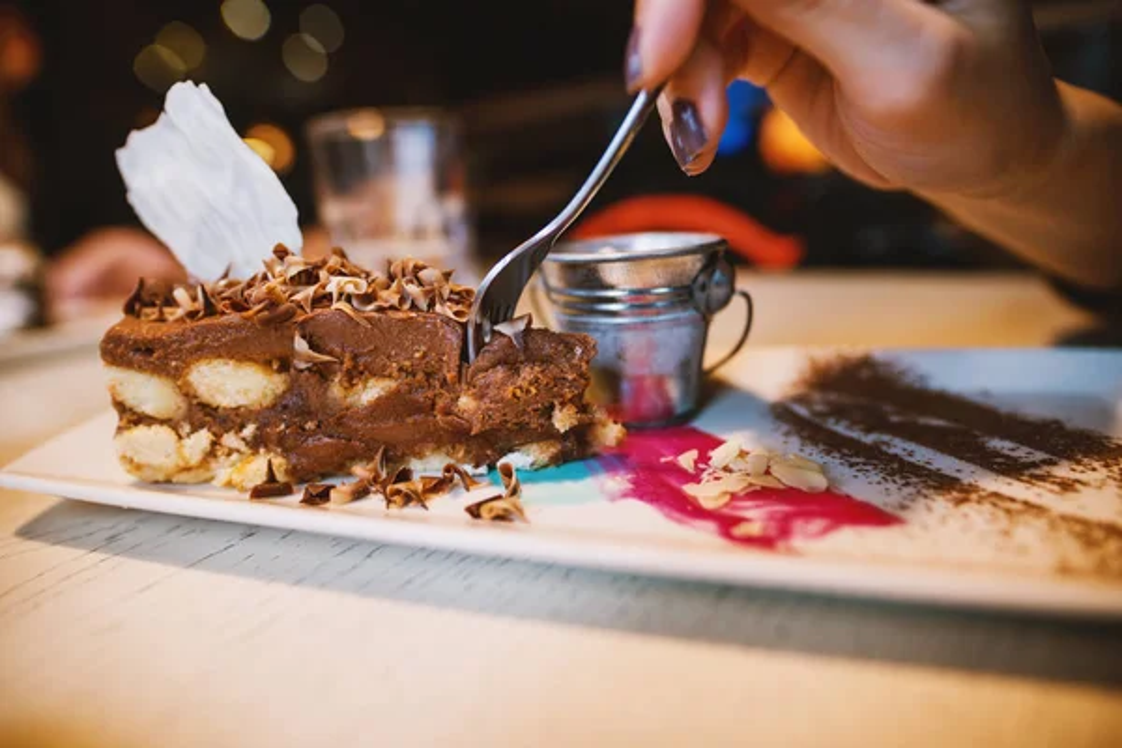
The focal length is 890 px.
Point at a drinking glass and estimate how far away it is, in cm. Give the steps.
Pixel: (393, 186)
Opposite edges: (328, 115), (474, 277)
Apparent span = sqrt((474 - 328)**2 + (277 - 115)**2) = 218 px
Real span ~ 11.2 cm
Distance = focal length * real span / apparent span = 890 * 11.2 / 218 = 45.7 cm
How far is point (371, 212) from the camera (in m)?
0.455
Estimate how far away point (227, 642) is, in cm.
15.6
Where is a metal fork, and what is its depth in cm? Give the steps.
Pixel: (545, 240)
Opposite edges: (468, 359), (661, 86)
Apparent span = sqrt((661 - 468)**2 + (359 - 86)**2) = 334 px
Real span ~ 7.7 cm
Distance = focal length * real span / apparent span = 890 * 7.7 / 334 = 20.5 cm
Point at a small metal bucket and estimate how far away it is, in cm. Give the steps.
Pixel: (644, 316)
Opposite edges: (603, 238), (692, 414)
Apparent span = sqrt((692 - 603)**2 + (414 - 238)**2) = 197 px
Real span ~ 5.2 cm
Distance = focal length * real span / apparent span = 890 * 5.2 / 197 = 23.5 cm
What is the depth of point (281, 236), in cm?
24.8
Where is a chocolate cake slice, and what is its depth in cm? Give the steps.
Pixel: (337, 378)
Opposite edges: (109, 371), (584, 386)
Apparent span = sqrt((584 - 109)**2 + (386 - 371)**2) = 475 px
Real span ~ 11.5 cm
Distance = focal length * real span / apparent span = 890 * 11.5 / 475 = 21.5 cm
